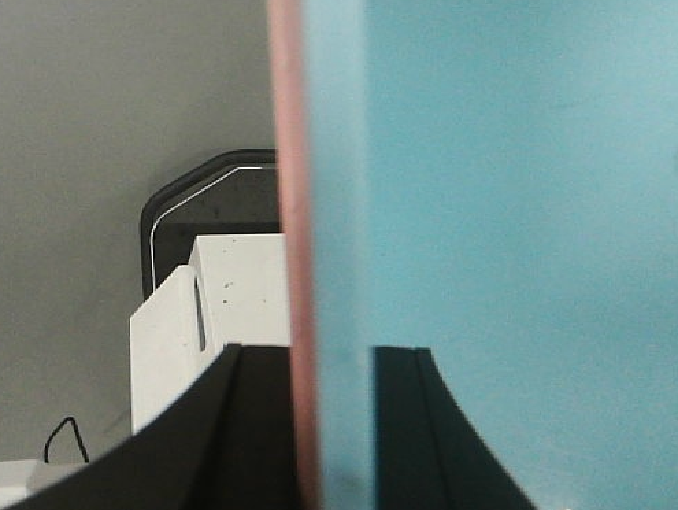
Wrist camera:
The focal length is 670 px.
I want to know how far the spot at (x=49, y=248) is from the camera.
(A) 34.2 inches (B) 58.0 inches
A
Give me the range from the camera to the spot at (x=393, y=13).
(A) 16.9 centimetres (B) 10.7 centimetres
A
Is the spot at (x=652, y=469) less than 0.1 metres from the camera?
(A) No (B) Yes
A
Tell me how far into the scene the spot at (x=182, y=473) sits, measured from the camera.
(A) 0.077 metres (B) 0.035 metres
A
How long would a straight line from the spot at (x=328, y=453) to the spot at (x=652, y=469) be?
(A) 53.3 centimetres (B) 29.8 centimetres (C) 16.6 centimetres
C
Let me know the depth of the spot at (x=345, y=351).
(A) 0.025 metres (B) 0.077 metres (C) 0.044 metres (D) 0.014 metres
B
